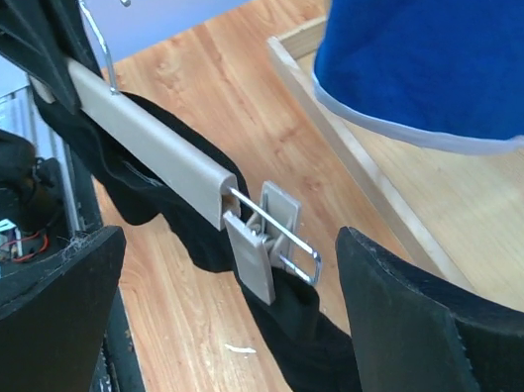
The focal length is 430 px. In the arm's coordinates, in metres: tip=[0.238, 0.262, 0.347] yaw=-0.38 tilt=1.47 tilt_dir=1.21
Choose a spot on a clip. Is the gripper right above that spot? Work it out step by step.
Clip: at (263, 238)
Going straight down, the gripper lands at: (251, 278)
Error right in the picture ~ 0.009 m
Error up in the picture ~ 0.011 m
Picture right, in the arm's axes = (cos(yaw), sin(yaw)) = (cos(-0.38), sin(-0.38)) = (0.929, -0.371)
Picture up, in the arm's axes = (-sin(yaw), cos(yaw)) = (0.371, 0.929)
Move = error right * picture right + error up * picture up = 0.009 * (0.929, -0.371) + 0.011 * (0.371, 0.929) = (0.012, 0.007) m
Goal = tip + move = (0.238, 0.262) + (0.012, 0.007) = (0.250, 0.269) m
Length of the move = sqrt(0.012**2 + 0.007**2) = 0.014 m
Lined up (within 0.02 m)? 0.014 < 0.02, so yes
